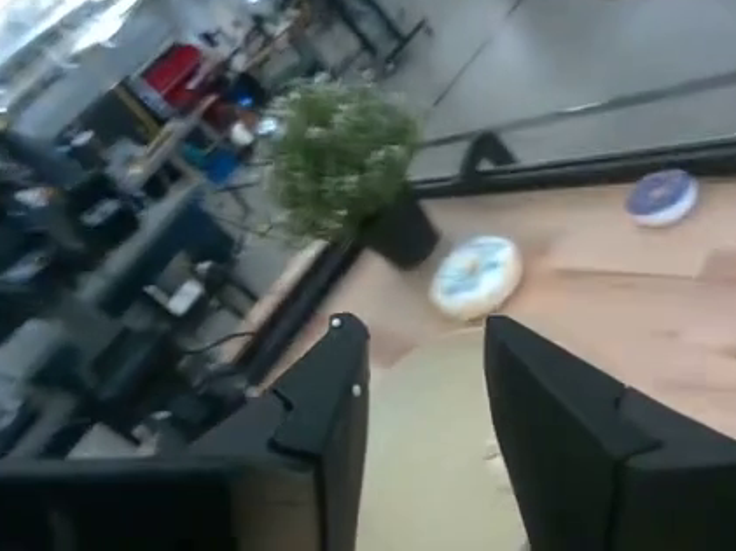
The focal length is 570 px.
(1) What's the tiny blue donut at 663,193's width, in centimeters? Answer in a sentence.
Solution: The estimated width of the tiny blue donut at 663,193 is 4.8cm.
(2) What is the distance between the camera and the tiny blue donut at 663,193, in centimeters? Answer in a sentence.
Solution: From the lens, the tiny blue donut at 663,193 is about 42.1cm away.
